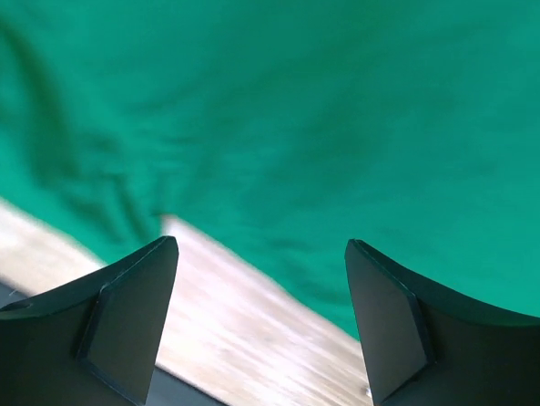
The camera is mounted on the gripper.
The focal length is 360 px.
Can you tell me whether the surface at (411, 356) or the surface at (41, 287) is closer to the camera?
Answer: surface at (411, 356)
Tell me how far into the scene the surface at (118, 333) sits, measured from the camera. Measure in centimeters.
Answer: 9.2
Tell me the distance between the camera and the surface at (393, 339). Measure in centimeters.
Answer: 9.5
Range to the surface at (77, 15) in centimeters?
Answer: 15.7
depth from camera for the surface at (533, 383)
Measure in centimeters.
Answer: 5.1
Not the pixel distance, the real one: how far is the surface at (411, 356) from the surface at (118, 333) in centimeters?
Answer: 7.3
